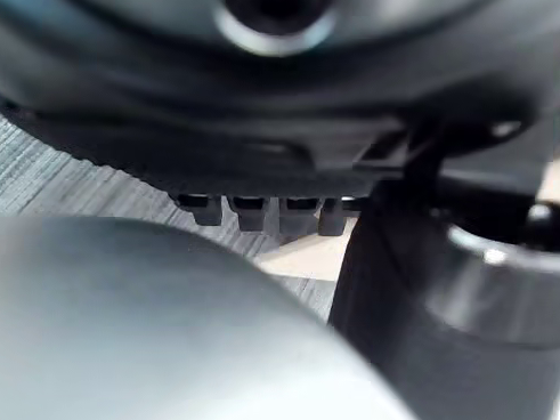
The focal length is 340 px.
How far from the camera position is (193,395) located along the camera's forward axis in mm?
58

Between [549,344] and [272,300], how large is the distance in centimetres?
5.2

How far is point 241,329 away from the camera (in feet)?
0.231

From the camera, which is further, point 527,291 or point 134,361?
point 134,361

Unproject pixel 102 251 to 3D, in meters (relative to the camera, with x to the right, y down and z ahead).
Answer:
(-0.046, 0.011, 0.087)

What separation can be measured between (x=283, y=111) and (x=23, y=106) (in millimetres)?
47

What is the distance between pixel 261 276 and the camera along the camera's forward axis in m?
0.088

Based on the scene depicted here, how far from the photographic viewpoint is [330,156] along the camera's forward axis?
57mm

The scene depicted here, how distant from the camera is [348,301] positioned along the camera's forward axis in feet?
0.184

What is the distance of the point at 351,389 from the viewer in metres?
0.062

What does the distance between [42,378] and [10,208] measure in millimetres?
602

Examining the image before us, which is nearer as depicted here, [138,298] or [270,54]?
[270,54]

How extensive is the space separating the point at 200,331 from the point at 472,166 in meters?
0.057

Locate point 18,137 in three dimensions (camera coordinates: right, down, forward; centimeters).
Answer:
(-41.7, -11.4, 55.6)

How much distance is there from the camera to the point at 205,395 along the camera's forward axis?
5.8 cm

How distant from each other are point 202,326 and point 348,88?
0.175 ft

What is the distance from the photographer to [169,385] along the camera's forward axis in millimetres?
59

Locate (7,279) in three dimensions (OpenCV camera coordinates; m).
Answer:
(-0.063, 0.016, 0.076)

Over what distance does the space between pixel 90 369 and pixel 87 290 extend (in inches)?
0.82

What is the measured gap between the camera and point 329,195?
0.078 meters
